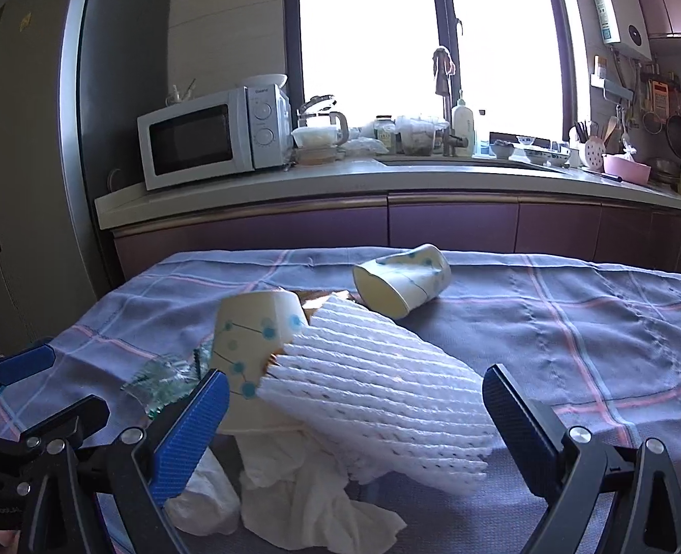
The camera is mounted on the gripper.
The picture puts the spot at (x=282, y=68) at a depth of 100.6 cm.
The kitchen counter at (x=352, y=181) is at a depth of 65.3 cm.
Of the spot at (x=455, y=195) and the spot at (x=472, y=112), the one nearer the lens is the spot at (x=455, y=195).
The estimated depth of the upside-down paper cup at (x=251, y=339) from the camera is 16.3 cm.
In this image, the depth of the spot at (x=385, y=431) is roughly 12.0 cm.
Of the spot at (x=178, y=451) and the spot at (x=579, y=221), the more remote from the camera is the spot at (x=579, y=221).
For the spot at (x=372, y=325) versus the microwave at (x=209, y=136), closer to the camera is the spot at (x=372, y=325).
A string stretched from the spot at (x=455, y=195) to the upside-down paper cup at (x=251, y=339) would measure 63.4 cm.
